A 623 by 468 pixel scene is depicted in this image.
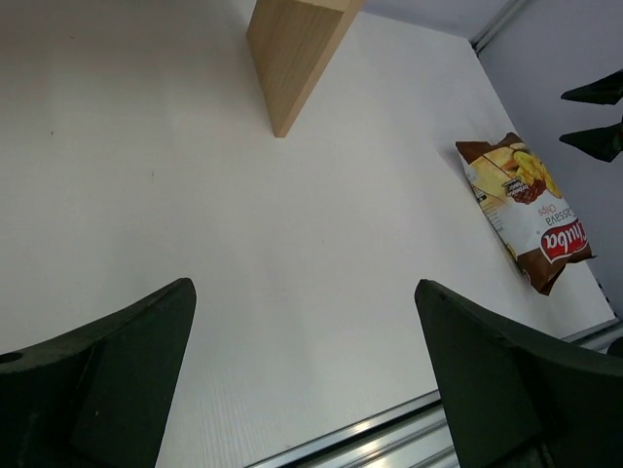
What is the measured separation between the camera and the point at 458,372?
0.11m

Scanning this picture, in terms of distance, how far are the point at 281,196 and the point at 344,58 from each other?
0.34 m

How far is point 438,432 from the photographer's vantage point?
1.484 feet

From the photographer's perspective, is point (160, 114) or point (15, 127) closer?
point (15, 127)

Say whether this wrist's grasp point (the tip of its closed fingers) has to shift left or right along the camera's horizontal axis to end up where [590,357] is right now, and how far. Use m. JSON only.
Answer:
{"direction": "right", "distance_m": 0.056}

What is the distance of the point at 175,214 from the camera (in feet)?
1.39

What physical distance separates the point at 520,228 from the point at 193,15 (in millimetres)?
610

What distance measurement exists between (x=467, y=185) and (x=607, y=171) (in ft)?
1.09

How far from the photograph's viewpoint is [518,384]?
79mm

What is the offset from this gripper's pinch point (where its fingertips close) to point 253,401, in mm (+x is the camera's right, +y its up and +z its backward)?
(-58, -145, -231)

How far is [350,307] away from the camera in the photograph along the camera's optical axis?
472 millimetres

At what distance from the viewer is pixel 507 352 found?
8.3 cm

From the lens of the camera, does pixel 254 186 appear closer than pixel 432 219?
Yes

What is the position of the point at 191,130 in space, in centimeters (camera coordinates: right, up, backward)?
(-15.4, 13.6, -47.9)

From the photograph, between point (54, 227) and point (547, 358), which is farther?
point (54, 227)

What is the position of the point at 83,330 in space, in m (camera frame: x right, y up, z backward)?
(-0.056, -0.023, -0.092)

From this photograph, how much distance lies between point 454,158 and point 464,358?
0.65 metres

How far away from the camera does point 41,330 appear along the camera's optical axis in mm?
330

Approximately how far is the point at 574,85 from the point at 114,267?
0.93 metres

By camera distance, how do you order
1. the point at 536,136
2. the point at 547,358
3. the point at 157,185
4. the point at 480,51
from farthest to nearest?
the point at 480,51, the point at 536,136, the point at 157,185, the point at 547,358

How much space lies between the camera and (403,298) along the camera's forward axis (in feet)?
1.68

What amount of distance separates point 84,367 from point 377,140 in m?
0.59

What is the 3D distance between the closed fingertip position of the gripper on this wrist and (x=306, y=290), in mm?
309

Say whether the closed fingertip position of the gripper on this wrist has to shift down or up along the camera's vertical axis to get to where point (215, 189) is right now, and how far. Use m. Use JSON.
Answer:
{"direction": "up", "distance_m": 0.077}

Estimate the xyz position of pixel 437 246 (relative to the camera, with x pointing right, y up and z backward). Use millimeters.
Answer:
(191, -13, -580)

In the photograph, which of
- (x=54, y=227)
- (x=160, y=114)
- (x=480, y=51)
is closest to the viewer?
(x=54, y=227)

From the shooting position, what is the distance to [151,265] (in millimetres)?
391
